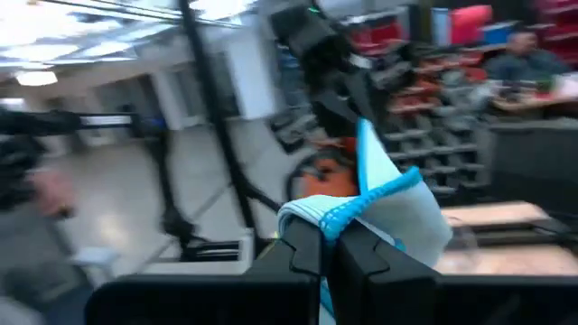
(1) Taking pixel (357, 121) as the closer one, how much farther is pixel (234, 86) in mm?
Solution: Approx. 4984 mm
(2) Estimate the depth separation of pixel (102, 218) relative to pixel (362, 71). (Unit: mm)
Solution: Approx. 2904 mm
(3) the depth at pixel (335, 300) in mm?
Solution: Approx. 83 mm
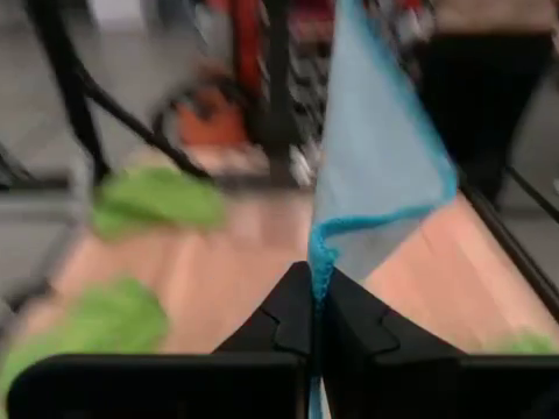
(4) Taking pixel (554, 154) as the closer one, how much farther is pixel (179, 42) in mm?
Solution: Approx. 1901 mm
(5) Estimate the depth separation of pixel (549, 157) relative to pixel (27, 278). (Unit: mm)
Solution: Approx. 2014 mm
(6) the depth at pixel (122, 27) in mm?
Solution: Approx. 4856 mm
